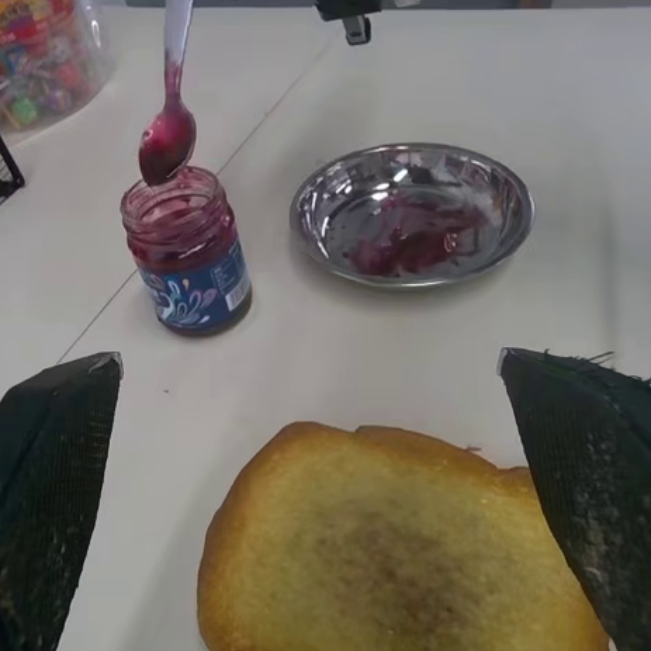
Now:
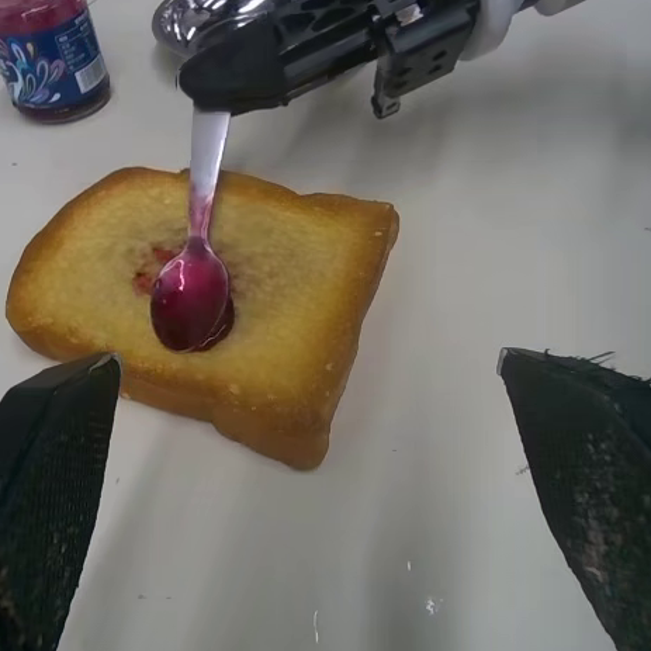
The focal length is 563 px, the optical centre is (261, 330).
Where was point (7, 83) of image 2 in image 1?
[156, 305]
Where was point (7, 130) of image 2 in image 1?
[154, 345]
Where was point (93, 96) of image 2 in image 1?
[239, 309]
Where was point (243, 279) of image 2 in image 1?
[458, 592]
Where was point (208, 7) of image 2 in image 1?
[341, 192]
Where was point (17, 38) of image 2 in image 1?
[174, 276]
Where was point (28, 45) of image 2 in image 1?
[184, 281]
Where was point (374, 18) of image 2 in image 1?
moved
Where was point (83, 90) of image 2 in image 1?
[231, 308]
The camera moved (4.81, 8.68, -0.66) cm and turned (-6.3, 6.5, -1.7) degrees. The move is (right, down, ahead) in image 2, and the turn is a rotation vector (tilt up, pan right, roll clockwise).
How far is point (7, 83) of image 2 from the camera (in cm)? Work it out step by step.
Match in image 1: (156, 305)
Lens distortion: small
With the camera's turn undone = (156, 305) rotated by (6.3, -6.5, 1.7) degrees = (88, 237)
Disparity in y = 237 − 83 = 154 px
Pixels from centre = 237 − 330 = -93 px
Depth = (focal length × move down − pixels from centre × move ahead) / disparity = (563 × 8.68 − (-93) × (-0.66)) / 154 = (4886.84 − 61.38) / 154 = 4825.46 / 154 = 31.3 cm
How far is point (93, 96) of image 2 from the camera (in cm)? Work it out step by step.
Match in image 1: (239, 309)
Lens distortion: small
With the camera's turn undone = (239, 309) rotated by (6.3, -6.5, 1.7) degrees = (175, 244)
Disparity in y = 244 − 96 = 148 px
Pixels from centre = 244 − 330 = -86 px
Depth = (focal length × move down − pixels from centre × move ahead) / disparity = (563 × 8.68 − (-86) × (-0.66)) / 148 = (4886.84 − 56.76) / 148 = 4830.08 / 148 = 32.6 cm
